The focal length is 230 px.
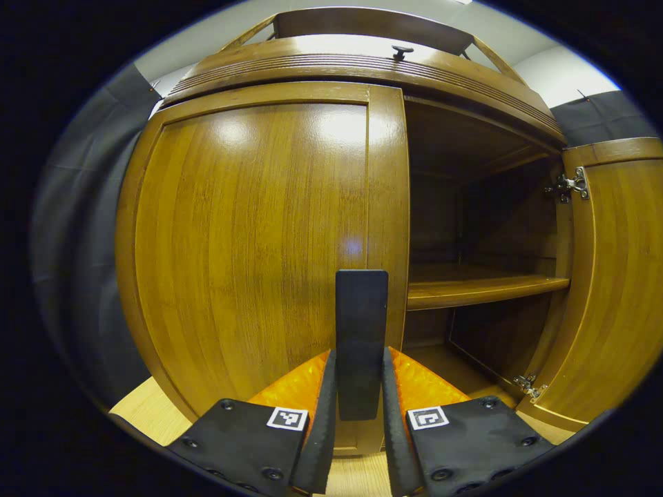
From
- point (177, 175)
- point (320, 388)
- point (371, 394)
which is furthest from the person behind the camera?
point (177, 175)

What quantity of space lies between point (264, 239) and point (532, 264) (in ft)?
1.292

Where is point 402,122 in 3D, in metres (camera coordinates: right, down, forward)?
(0.058, -0.124, 0.154)

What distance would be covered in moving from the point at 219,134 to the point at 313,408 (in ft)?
0.743

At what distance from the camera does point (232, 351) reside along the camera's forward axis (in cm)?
15.8

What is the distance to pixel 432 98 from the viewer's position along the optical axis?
162 mm

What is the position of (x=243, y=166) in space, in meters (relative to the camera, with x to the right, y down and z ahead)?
(-0.071, -0.073, 0.154)

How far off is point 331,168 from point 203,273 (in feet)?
0.447

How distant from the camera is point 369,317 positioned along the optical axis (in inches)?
4.56

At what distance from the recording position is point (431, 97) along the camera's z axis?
0.162m

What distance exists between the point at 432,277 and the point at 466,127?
23.7cm

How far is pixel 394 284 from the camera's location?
15.6cm

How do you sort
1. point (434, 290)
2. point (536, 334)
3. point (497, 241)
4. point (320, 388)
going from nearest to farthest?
point (320, 388), point (434, 290), point (536, 334), point (497, 241)

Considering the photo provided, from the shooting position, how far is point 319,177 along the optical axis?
0.513 ft

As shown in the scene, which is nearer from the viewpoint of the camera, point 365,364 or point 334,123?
point 365,364

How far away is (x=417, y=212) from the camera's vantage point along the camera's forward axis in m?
0.490

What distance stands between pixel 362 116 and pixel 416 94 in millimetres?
78

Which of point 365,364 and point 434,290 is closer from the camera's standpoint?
point 365,364

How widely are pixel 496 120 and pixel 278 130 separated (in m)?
0.246

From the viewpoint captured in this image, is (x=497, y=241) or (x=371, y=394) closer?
(x=371, y=394)

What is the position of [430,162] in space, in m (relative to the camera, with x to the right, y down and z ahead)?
(0.195, -0.200, 0.383)

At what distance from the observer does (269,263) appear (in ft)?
0.516

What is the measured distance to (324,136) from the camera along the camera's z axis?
155mm
